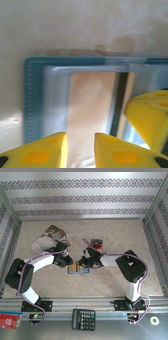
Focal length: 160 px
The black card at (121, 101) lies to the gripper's right.
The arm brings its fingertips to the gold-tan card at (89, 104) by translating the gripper 1 cm to the right, 0 cm up and 3 cm forward.
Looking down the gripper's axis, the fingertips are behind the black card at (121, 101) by 4 cm.
